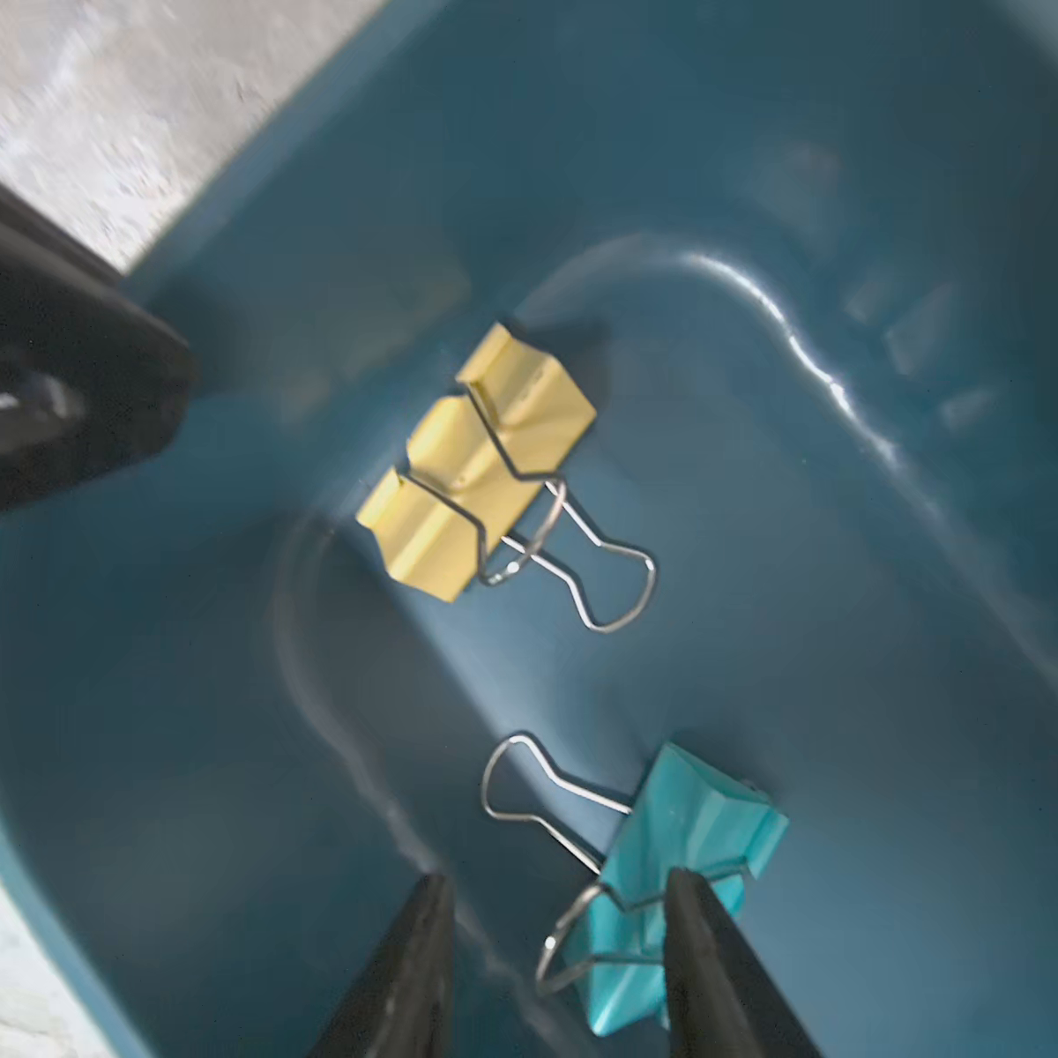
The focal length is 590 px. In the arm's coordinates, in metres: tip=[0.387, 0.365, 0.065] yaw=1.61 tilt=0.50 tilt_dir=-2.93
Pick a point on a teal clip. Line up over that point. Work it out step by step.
Teal clip: pixel (698, 823)
Going straight down, the gripper lands at: (578, 803)
Gap right in the picture ≈ 0.025 m
Gap up in the picture ≈ 0.001 m
Picture right, in the arm's axes = (cos(yaw), sin(yaw)) = (cos(1.61), sin(1.61)) = (-0.039, 0.999)
Picture up, in the arm's axes = (-sin(yaw), cos(yaw)) = (-0.999, -0.039)
Move = gap right × picture right + gap up × picture up = 0.025 × (-0.039, 0.999) + 0.001 × (-0.999, -0.039) = (-0.002, 0.025) m
Target = tip + move = (0.387, 0.365) + (-0.002, 0.025) = (0.385, 0.390) m
Distance to move = √((-0.002)² + 0.025²) = 0.025 m
Lined up already (within 0.02 m)? 0.025 ≥ 0.02, so no
